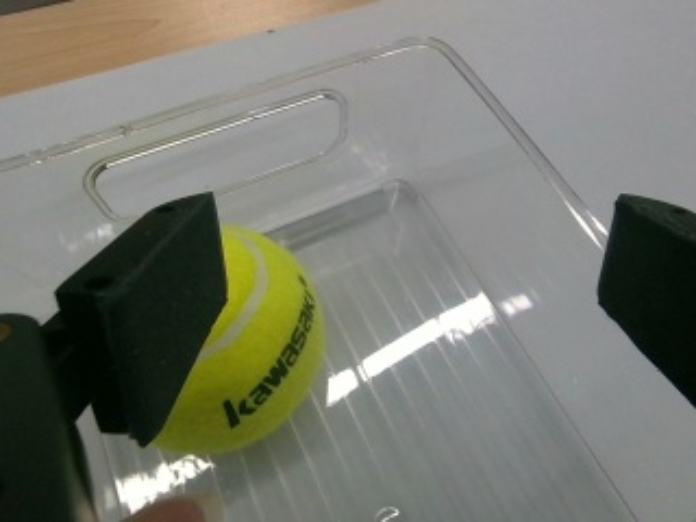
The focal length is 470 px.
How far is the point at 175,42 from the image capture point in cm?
29.8

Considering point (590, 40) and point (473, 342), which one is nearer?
point (473, 342)

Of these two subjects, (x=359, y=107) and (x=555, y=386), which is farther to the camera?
(x=359, y=107)

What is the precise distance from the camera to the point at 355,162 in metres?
0.226

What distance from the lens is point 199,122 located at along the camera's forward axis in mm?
236

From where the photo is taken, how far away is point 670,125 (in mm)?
241

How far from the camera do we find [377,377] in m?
0.176

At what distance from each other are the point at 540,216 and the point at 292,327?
139mm

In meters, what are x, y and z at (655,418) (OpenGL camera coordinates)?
(0.116, -0.060, -0.169)

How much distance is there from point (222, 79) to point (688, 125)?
25.1cm

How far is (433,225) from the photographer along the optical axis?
0.686 feet

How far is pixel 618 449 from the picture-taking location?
164mm

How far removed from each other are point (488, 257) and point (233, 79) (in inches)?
6.34

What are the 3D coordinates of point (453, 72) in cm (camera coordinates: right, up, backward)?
(5.9, 10.4, -25.7)

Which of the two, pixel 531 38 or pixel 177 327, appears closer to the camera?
pixel 177 327

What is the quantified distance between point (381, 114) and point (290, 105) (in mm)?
47

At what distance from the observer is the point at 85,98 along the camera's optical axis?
0.808ft

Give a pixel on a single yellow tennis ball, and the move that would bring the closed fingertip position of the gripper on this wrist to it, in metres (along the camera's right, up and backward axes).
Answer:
(251, 340), offset (-0.037, -0.024, -0.012)
